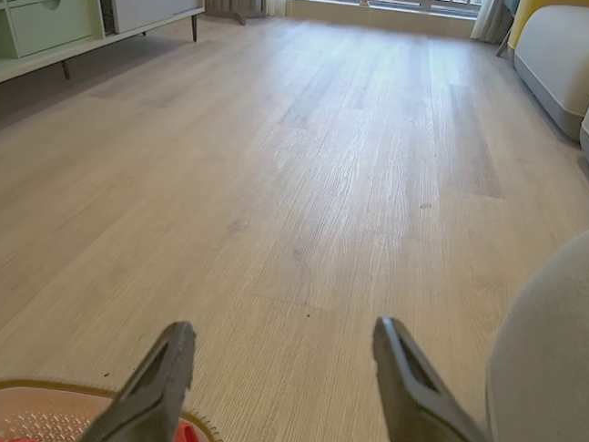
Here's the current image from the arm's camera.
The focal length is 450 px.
From where the picture was taken, pixel 96,143 is about 1.41 m away.
From where the picture was taken, pixel 102,170 is about 1.25 m away.
From where the picture was taken, pixel 442,210 is about 1.20 m away.
From where the picture was taken, pixel 349,109 is about 1.87 m away.
From where the picture was taken, pixel 379,0 is about 3.92 m away.
From where the picture was taken, pixel 272,283 is about 0.88 m away.
The distance from the camera to pixel 355,172 is 1.37 m.
